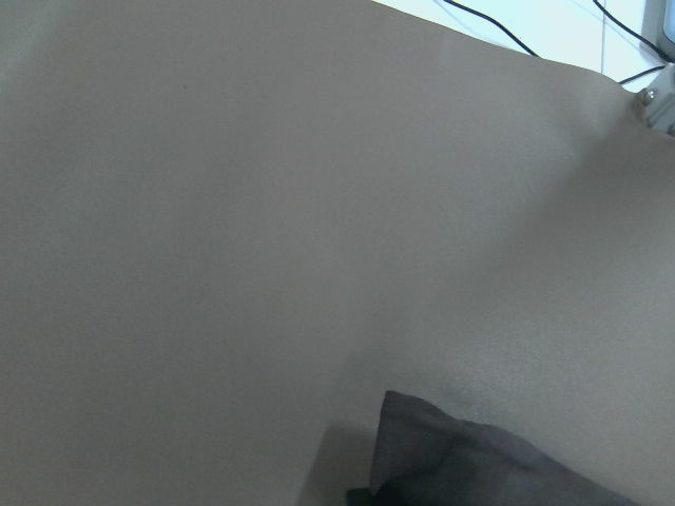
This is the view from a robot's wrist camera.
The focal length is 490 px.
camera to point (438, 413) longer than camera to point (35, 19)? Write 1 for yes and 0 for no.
0
